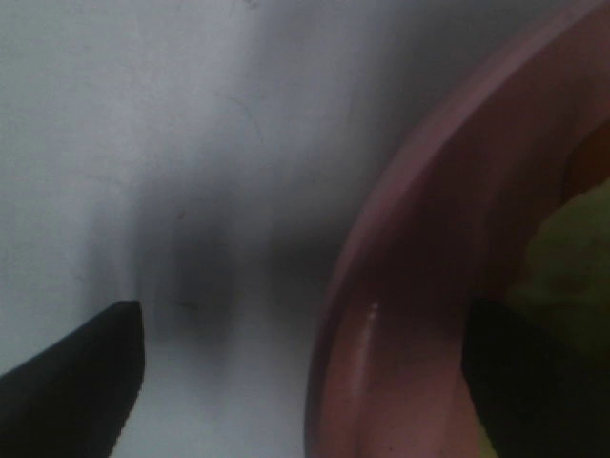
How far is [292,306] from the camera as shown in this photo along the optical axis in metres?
0.127

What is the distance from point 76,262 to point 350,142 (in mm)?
75

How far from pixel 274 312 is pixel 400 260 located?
0.121 ft

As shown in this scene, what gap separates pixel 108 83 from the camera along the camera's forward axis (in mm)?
110

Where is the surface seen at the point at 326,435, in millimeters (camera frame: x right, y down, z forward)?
(5, 59, 125)

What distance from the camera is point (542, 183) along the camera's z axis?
109 millimetres

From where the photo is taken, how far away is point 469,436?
0.130m

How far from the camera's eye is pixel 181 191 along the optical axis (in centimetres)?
11.7

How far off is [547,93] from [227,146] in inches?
2.83

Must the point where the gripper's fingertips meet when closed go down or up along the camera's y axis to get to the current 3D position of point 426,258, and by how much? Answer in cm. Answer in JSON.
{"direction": "up", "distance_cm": 2.0}

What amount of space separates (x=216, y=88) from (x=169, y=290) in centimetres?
5.3

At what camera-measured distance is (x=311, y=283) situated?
0.412 ft

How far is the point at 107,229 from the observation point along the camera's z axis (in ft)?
0.391

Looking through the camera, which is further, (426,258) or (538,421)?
(426,258)

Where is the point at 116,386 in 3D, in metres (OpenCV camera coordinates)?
(-0.040, 0.038, 0.102)

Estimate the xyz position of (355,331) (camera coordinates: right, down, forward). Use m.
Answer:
(0.013, 0.030, 0.119)

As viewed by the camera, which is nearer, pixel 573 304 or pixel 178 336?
pixel 573 304

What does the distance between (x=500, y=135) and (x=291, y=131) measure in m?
0.047

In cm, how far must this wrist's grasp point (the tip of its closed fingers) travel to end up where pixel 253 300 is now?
1.7

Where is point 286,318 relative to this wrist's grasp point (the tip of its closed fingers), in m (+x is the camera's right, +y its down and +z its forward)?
(-0.005, -0.002, 0.007)

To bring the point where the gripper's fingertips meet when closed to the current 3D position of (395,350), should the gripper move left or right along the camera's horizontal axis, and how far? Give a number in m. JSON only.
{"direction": "right", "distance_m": 0.023}

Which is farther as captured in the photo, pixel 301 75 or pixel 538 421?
pixel 301 75

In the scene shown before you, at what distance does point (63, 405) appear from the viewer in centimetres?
8.1

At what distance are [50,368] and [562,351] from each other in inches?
3.66

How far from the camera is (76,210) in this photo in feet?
0.386
